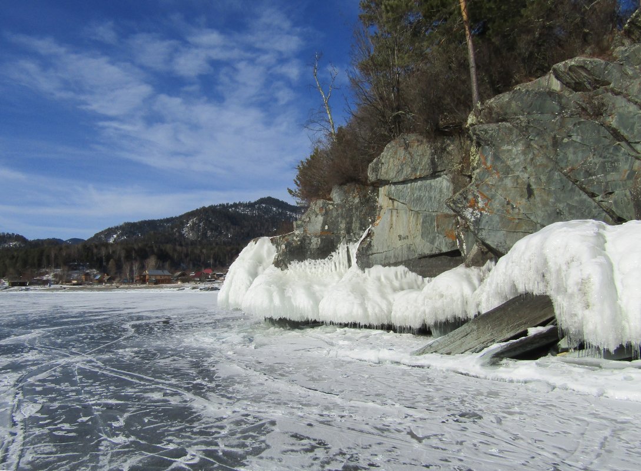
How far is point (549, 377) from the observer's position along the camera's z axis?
18.0ft

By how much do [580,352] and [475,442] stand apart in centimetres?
335

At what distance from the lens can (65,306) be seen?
22766 millimetres

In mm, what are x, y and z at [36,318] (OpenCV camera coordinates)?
(-10904, 3190, 16281)

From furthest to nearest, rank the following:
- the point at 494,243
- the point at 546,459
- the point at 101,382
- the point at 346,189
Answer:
the point at 346,189
the point at 494,243
the point at 101,382
the point at 546,459

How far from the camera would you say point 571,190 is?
8.22m

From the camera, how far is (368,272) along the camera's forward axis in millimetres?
11367

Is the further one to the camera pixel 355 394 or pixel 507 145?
pixel 507 145

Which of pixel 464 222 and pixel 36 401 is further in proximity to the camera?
pixel 464 222

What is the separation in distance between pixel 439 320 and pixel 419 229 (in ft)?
9.00

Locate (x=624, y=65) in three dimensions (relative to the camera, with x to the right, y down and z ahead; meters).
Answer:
(6.10, -3.42, 8.51)

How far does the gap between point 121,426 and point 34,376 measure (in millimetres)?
3554

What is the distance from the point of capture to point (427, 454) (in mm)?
3535

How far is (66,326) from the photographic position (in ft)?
44.4

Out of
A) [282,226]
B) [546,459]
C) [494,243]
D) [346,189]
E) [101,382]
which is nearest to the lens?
[546,459]

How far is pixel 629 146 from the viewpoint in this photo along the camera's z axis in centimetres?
793

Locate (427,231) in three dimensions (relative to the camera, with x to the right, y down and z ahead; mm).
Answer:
(2703, -89, 10688)

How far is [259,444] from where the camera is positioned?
3.83 m

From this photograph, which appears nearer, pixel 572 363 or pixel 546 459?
pixel 546 459

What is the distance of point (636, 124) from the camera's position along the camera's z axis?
26.1 ft

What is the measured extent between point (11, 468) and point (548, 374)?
5884 millimetres

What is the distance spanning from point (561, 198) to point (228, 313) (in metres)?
12.2

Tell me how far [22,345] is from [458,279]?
10094 millimetres
